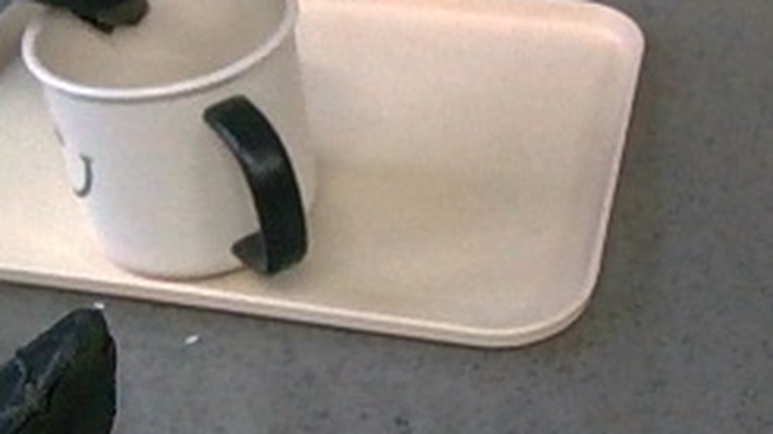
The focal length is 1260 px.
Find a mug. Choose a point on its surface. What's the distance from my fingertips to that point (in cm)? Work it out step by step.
Where the fingertips would meet: pixel (630, 353), depth ~ 10.0 cm
Mug: pixel (177, 111), depth ~ 40.8 cm
Forward = object depth - fingertip depth = 40.8 - 10.0 = 30.8 cm
Right of the fingertips ~ -12.4 cm
Down from the fingertips ~ -1.0 cm
Total distance = sqrt(forward**2 + right**2 + down**2) = sqrt(30.8**2 + (-12.4)**2 + (-1.0)**2) = 33.2 cm
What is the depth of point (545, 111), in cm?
54.6
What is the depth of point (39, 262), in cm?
46.1
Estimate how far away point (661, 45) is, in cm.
59.3
